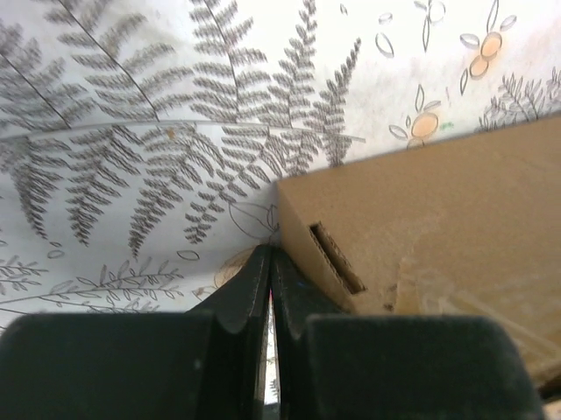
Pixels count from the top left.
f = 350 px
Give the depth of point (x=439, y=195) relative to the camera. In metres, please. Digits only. 0.121
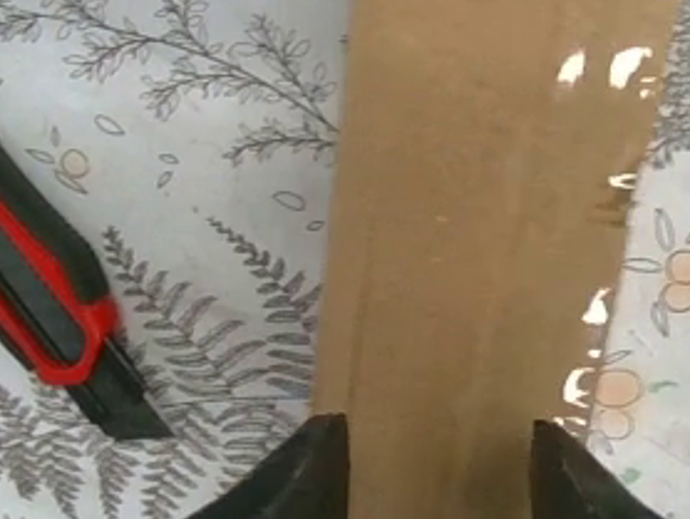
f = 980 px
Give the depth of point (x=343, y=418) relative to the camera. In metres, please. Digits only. 0.154
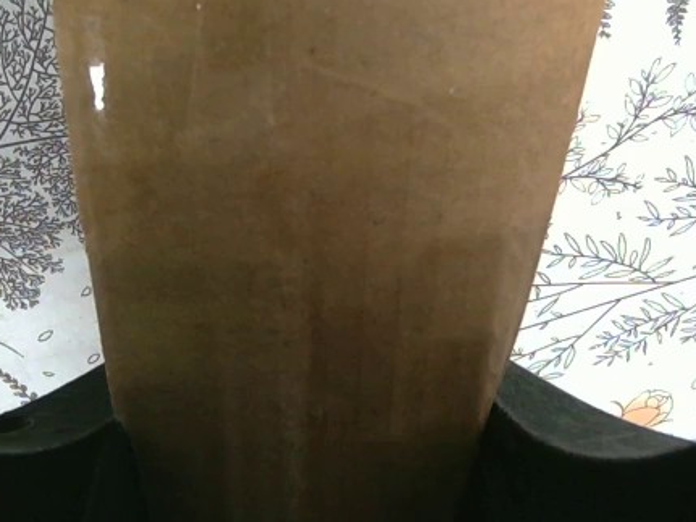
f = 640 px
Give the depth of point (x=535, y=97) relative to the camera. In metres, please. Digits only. 0.073
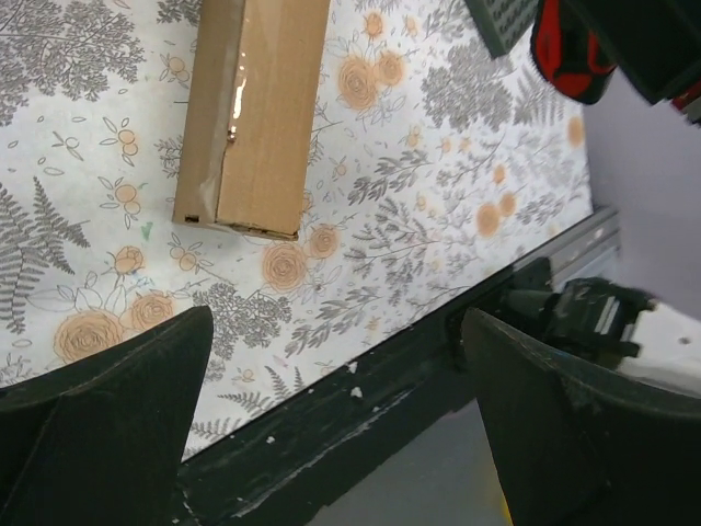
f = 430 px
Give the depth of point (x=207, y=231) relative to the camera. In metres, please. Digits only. 0.314
